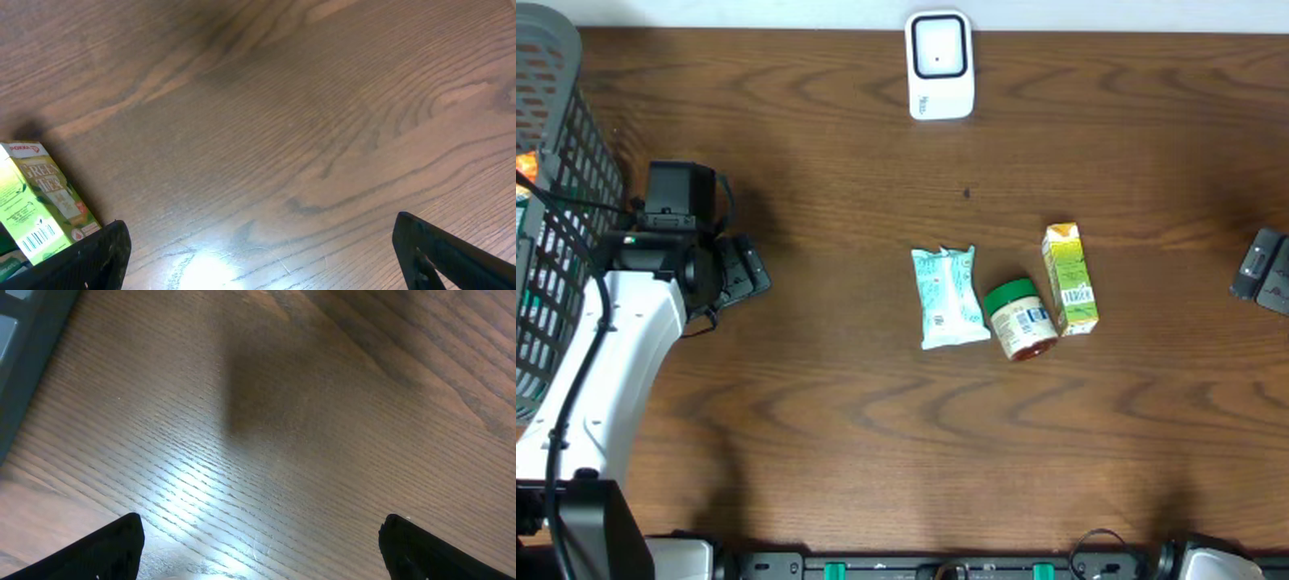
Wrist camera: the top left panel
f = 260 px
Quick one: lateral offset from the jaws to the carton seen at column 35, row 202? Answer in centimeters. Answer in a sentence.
Seen from the wrist camera, the carton seen at column 35, row 202 is offset from the fingertips by 20.1 cm left.
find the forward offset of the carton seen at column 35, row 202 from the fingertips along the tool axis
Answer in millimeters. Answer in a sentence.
Along where the gripper points, the separation between its tips and the carton seen at column 35, row 202 is 119 mm.
